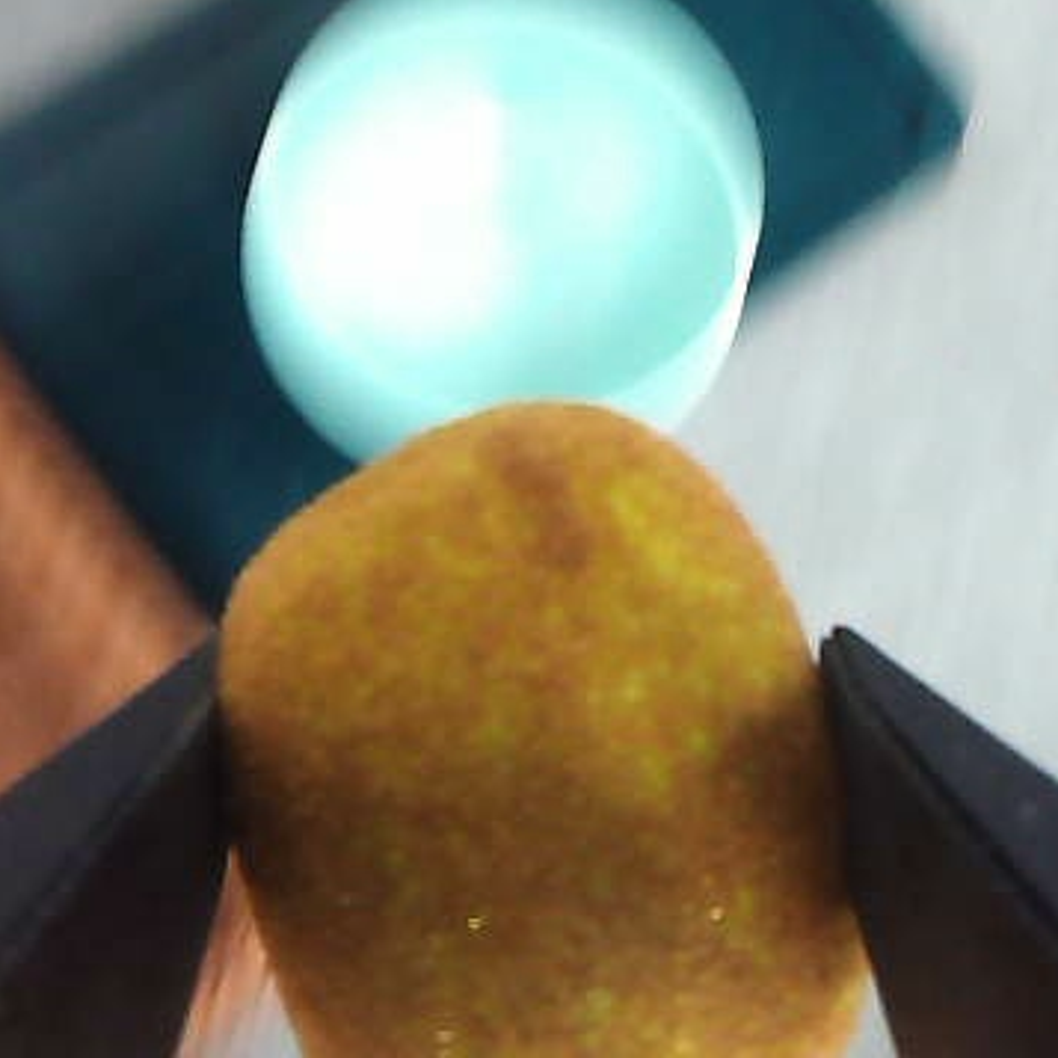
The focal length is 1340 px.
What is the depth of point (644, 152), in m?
0.360
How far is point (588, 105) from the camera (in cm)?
36.2
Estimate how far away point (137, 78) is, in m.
0.376
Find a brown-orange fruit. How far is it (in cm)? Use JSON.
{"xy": [531, 777], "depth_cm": 9.6}
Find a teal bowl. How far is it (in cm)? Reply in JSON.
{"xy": [505, 200], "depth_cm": 36.5}
